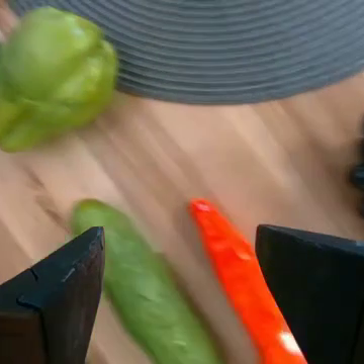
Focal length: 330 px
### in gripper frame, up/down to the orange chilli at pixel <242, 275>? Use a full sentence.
Seen from the wrist camera, the orange chilli at pixel <242, 275> sits off the gripper axis vertically, at 6.1 centimetres down.

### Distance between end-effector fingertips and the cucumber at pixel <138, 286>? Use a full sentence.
Measured at the fingertips, my distance to the cucumber at pixel <138, 286> is 10.1 centimetres.

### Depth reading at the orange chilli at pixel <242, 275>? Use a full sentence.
The orange chilli at pixel <242, 275> sits 18.9 centimetres from the camera.

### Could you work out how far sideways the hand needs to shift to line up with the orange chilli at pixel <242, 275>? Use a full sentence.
Centering the tool tip on the orange chilli at pixel <242, 275> calls for a sideways translation of 4.2 centimetres to the right.

